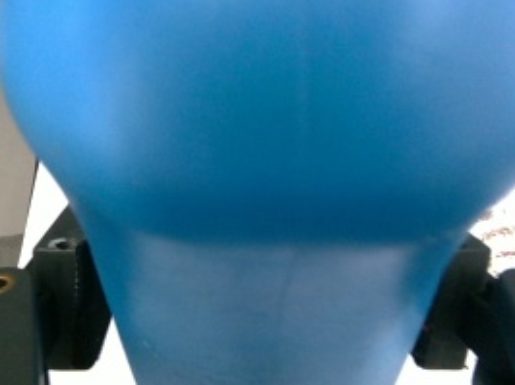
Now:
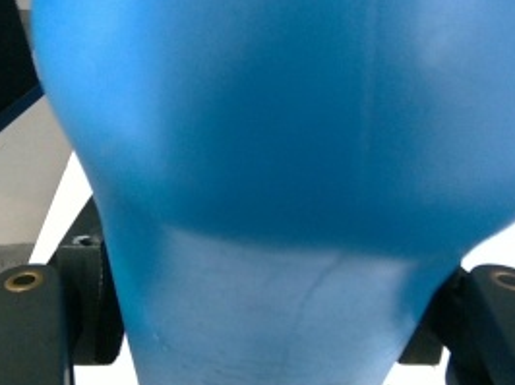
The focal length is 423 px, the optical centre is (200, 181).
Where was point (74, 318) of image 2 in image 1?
on the gripper
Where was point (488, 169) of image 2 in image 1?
moved
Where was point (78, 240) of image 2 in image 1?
on the gripper
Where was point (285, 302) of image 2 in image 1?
moved
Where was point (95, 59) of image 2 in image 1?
moved
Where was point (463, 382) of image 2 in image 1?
on the gripper
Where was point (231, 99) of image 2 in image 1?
moved
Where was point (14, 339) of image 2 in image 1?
on the gripper
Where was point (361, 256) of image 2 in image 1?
moved
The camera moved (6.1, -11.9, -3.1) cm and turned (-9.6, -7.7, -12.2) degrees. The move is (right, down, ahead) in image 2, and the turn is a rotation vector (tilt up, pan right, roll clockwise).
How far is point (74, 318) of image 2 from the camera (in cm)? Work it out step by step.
In image 1: it moves with the camera, so can't triangulate
Depth: about 7.4 cm
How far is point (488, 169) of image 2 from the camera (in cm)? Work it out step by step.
In image 1: it moved, so can't triangulate
Depth: about 4.2 cm
